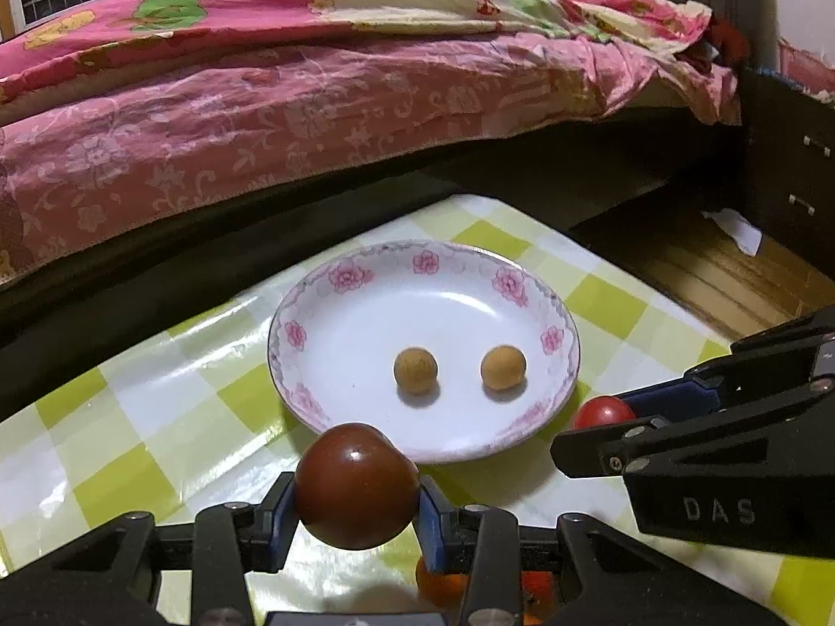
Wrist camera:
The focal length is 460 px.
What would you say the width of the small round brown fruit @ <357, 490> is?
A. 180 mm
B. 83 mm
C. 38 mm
C

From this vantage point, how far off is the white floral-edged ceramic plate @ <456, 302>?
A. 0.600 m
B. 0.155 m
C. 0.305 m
C

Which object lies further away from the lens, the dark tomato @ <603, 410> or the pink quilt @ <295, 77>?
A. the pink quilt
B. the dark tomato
A

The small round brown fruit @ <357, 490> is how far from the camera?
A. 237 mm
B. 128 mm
B

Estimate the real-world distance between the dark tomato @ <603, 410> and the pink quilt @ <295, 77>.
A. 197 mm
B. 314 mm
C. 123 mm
B

